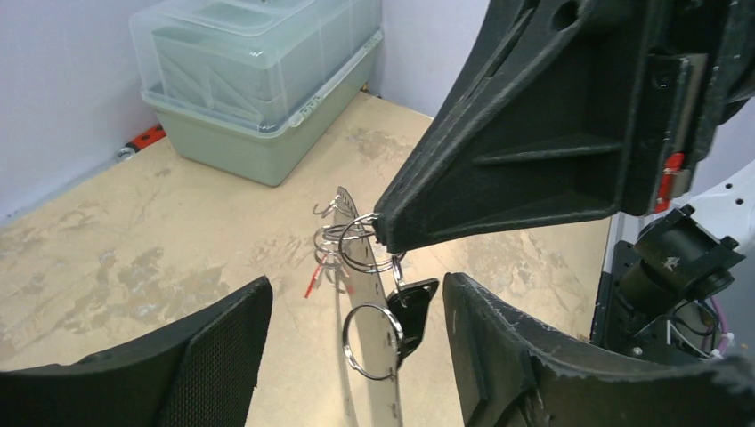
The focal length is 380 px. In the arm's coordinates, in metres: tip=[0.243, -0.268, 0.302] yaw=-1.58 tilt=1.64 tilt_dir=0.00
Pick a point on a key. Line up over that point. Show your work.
Key: at (418, 293)
Where the gripper would land: (362, 279)
Error right in the image ≈ 0.018 m
Error up in the image ≈ -0.016 m
Image right, in the arm's axes = (cos(yaw), sin(yaw)) = (cos(-1.58), sin(-1.58)) = (-0.009, -1.000)
Image up, in the arm's axes = (-sin(yaw), cos(yaw)) = (1.000, -0.009)
Move = error right × image right + error up × image up = 0.018 × (-0.009, -1.000) + (-0.016) × (1.000, -0.009) = (-0.016, -0.018) m
Goal = tip + move = (0.243, -0.268) + (-0.016, -0.018) = (0.227, -0.286) m
Length of the move = √((-0.016)² + (-0.018)²) = 0.024 m
Already lined up (within 0.02 m)? 0.024 ≥ 0.02, so no
